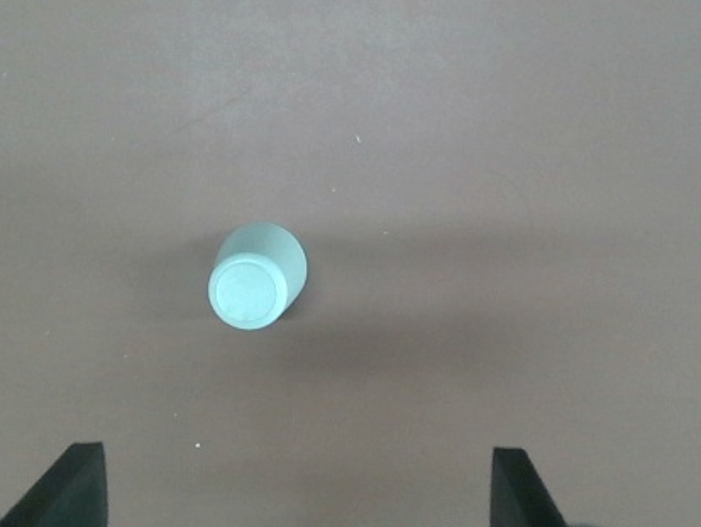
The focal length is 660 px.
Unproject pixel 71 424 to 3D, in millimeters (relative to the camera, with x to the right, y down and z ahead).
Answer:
(-241, 139, 574)

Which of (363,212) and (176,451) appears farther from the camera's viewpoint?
(176,451)

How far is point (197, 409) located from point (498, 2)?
1.372 feet

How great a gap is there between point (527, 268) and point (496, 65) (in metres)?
0.168

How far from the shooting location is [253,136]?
0.523 metres

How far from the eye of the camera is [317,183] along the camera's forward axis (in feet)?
1.742

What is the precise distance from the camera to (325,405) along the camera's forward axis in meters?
0.571

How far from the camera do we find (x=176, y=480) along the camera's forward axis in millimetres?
585

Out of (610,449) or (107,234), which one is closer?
(107,234)

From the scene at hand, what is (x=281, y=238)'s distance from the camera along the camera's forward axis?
0.518 metres

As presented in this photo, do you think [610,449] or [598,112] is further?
[610,449]

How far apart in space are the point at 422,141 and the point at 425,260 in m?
0.098

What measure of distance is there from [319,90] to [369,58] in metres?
0.048

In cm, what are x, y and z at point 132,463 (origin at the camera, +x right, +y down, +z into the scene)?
(-19.0, 17.4, 58.1)

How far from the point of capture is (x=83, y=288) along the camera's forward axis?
1.799 feet

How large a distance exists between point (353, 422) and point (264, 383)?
83 millimetres

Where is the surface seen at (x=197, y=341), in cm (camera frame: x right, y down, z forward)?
(-13.0, 6.5, 55.9)

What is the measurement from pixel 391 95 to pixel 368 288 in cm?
15.9

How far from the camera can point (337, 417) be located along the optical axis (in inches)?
22.58

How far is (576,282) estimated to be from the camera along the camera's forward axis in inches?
21.63

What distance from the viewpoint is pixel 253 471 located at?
58.4 cm
